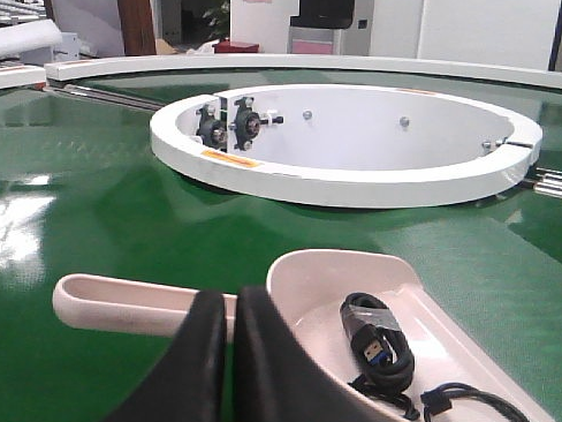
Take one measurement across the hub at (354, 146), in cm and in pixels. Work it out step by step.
Real size ≈ 52.5 cm
Opposite edges: (151, 146), (540, 146)
Apparent size = 540 - 151 = 389 px
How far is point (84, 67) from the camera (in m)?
1.400
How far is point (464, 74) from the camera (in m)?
1.541
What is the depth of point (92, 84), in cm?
135.6
